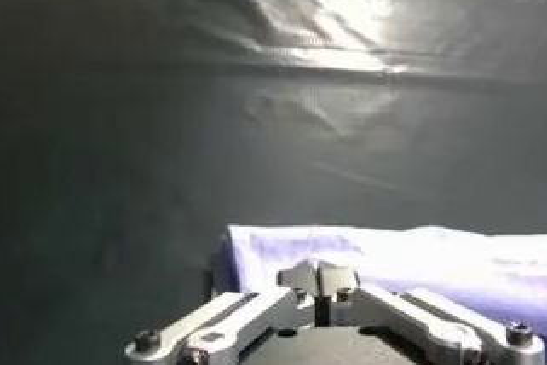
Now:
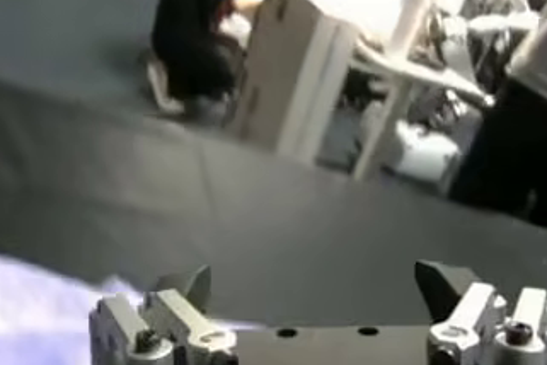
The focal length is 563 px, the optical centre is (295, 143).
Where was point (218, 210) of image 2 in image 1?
[471, 7]
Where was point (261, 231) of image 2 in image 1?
[526, 22]
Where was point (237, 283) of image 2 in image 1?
[532, 77]
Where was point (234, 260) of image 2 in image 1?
[515, 54]
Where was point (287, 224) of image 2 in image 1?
[546, 13]
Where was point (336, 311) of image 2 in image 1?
out of view
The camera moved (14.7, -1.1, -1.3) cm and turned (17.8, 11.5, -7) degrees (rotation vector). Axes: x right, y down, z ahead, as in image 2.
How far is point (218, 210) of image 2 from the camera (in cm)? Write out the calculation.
Match in image 1: (471, 7)
Lens distortion: small
With the camera's turn undone = (471, 7) rotated by (-17.8, -11.5, 7) degrees = (354, 201)
Disparity in x = 354 - 218 = 136 px
Pixels from centre = 354 - 295 = 59 px
Depth = (focal length * move right - pixels from centre * move ahead) / disparity = (563 * 14.7 - 59 * (-1.3)) / 136 = (8276.1 - (-76.7)) / 136 = 8352.8 / 136 = 61.4 cm
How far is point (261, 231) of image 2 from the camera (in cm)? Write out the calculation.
Match in image 1: (526, 22)
Lens distortion: small
With the camera's turn undone = (526, 22) rotated by (-17.8, -11.5, 7) degrees = (402, 221)
Disparity in x = 402 - 261 = 141 px
Pixels from centre = 402 - 295 = 107 px
Depth = (focal length * move right - pixels from centre * move ahead) / disparity = (563 * 14.7 - 107 * (-1.3)) / 141 = (8276.1 - (-139.1)) / 141 = 8415.2 / 141 = 59.7 cm
